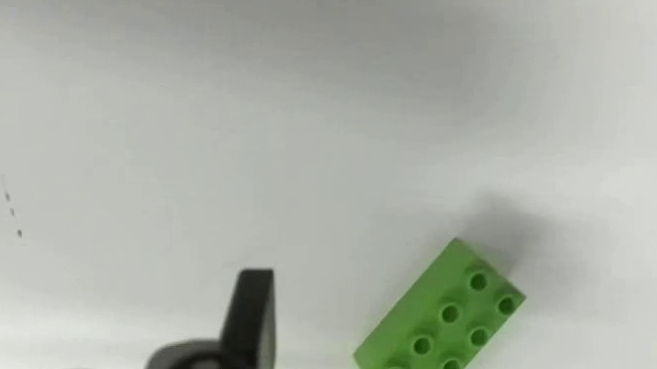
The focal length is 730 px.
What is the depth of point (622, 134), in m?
0.30
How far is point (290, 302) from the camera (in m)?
0.29
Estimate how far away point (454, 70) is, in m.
0.28
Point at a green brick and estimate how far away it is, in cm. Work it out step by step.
Location: (435, 334)
Edges: (402, 296), (473, 358)
Span in the image = √((473 - 402)² + (358 - 296)²) = 94 px
Physical span ≈ 3.8 cm
Distance from the camera = focal length × physical span / span in the image = 730 × 3.8 / 94 = 29.5 cm
